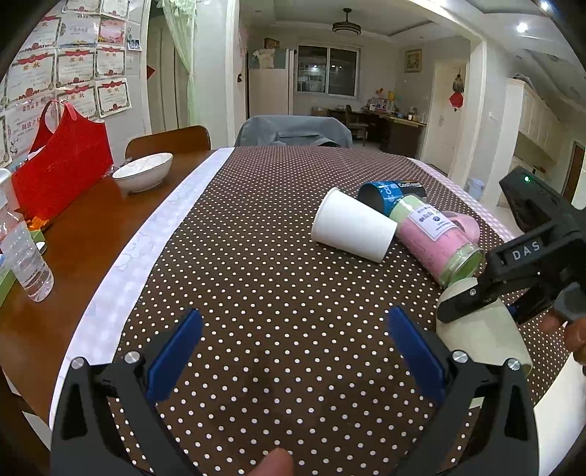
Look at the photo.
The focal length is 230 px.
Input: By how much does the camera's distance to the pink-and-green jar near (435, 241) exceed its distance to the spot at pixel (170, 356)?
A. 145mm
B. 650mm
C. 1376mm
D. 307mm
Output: A. 145mm
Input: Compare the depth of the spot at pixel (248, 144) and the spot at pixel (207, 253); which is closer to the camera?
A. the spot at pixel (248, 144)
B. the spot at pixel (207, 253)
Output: B. the spot at pixel (207, 253)
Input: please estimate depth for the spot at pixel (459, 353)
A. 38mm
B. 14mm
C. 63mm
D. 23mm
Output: C. 63mm
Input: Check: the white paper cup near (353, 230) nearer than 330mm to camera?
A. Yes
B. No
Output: A. Yes
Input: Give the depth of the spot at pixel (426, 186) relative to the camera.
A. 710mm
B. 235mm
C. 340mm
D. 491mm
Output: D. 491mm
